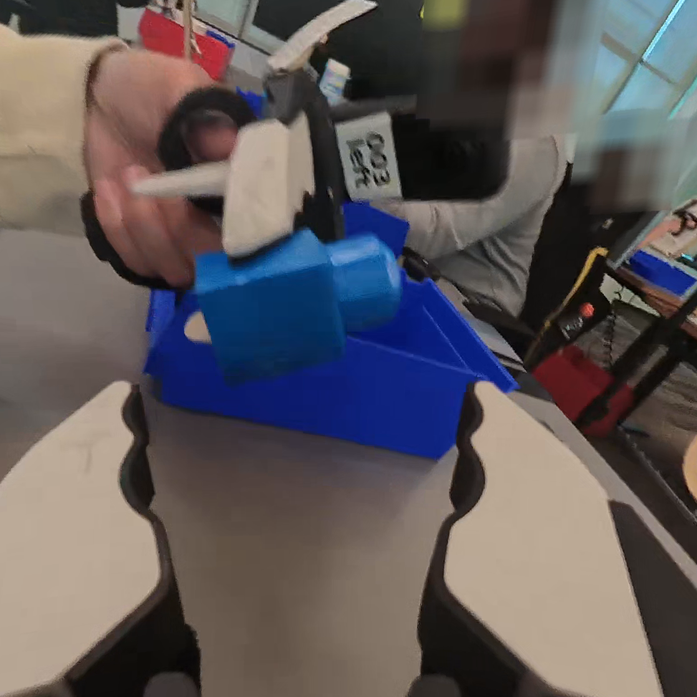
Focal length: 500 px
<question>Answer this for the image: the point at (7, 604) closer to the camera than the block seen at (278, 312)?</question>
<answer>yes</answer>
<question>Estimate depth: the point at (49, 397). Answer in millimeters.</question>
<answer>323 mm</answer>
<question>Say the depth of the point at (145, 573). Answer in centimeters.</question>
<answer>6.7 cm</answer>
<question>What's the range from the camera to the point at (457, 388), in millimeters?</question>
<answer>418 mm</answer>
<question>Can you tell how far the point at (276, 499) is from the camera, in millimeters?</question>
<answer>339 mm</answer>
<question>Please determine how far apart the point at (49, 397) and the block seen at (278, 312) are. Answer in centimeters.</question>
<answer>26.0 cm</answer>
